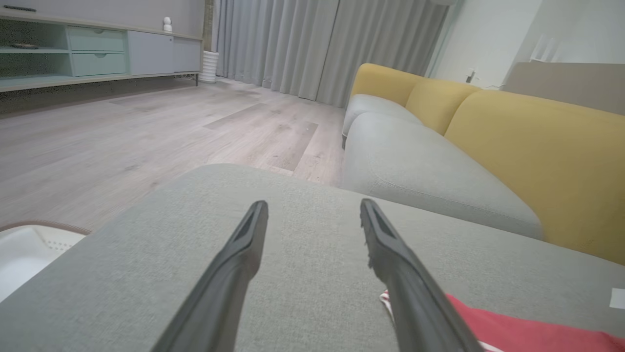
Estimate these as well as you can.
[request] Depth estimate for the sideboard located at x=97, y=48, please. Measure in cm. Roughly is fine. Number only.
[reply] 150
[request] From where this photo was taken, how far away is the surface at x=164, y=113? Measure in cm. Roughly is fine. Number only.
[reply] 171
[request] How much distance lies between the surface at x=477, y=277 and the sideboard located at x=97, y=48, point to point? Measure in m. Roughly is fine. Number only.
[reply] 2.29
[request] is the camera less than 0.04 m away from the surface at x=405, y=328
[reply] no
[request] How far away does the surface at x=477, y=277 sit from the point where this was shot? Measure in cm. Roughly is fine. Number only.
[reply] 31
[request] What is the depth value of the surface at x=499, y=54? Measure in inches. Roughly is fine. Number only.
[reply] 67
